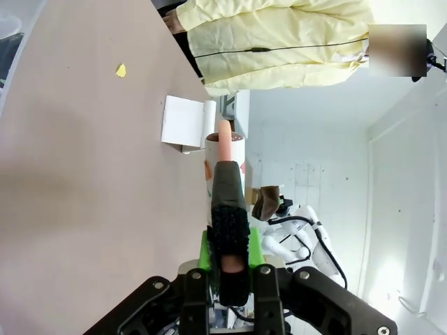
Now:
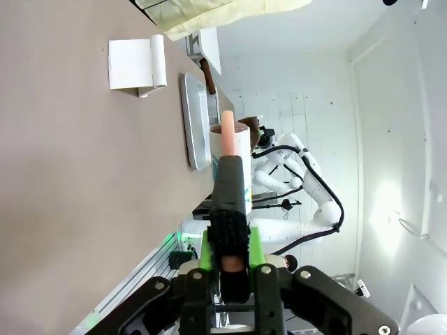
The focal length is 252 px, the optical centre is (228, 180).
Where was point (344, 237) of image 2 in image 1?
hidden
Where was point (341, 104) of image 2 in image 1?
[356, 180]
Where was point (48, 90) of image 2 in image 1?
[114, 131]
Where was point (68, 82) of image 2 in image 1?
[130, 128]
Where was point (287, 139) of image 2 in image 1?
[303, 210]
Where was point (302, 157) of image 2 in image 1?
[315, 230]
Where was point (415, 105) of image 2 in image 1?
[428, 185]
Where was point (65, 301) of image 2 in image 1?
[89, 323]
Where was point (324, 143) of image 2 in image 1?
[334, 217]
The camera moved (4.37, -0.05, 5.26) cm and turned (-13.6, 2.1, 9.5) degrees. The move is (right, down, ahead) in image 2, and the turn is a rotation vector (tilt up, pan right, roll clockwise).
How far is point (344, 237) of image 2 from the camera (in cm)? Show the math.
Match in image 1: hidden, so can't triangulate
Estimated depth ~ 421.5 cm
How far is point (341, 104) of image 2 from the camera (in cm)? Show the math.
Match in image 1: (356, 180)
Lens distortion: too large to triangulate
Estimated depth ~ 396.7 cm
